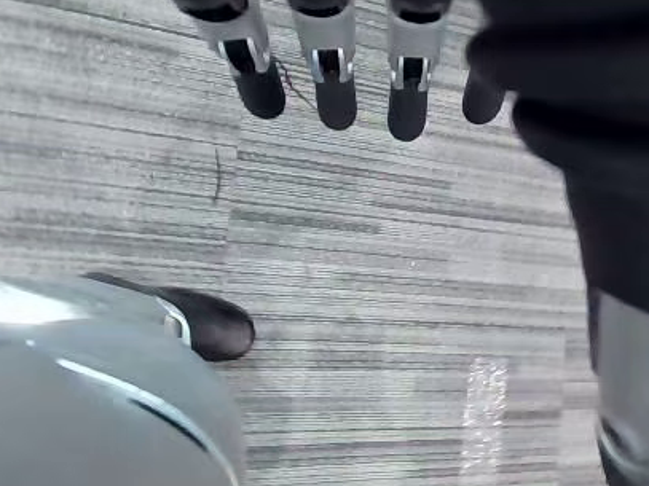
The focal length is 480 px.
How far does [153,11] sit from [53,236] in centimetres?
26.1

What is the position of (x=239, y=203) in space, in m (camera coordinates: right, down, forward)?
(-0.095, -0.046, 0.574)

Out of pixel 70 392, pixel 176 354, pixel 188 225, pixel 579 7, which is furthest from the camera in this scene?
pixel 188 225

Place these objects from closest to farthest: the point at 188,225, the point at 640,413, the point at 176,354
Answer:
the point at 640,413 < the point at 176,354 < the point at 188,225

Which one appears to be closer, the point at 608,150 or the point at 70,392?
the point at 608,150

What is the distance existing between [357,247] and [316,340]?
0.393 ft

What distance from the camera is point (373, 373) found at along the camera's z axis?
60.3 cm

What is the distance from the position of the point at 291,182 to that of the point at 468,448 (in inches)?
16.19

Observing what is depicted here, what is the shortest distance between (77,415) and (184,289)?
1.330ft

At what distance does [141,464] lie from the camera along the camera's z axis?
0.525 ft

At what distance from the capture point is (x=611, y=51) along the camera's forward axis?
0.182 ft

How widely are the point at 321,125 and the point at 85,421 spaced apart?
0.478 metres

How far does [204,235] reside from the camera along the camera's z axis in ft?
1.860

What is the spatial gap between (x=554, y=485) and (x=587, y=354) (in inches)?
7.24

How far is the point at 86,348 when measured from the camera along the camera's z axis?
0.203 m

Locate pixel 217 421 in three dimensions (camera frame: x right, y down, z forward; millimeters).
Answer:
(-44, 75, 222)

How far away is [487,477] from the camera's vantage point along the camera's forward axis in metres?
0.632

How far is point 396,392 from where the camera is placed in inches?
23.96

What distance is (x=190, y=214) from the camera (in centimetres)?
56.5

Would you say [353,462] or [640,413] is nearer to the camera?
[640,413]

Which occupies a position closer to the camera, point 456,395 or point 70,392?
point 70,392

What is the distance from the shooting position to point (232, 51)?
0.158 metres

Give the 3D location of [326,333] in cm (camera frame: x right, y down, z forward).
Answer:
(0.3, 10.8, 59.3)
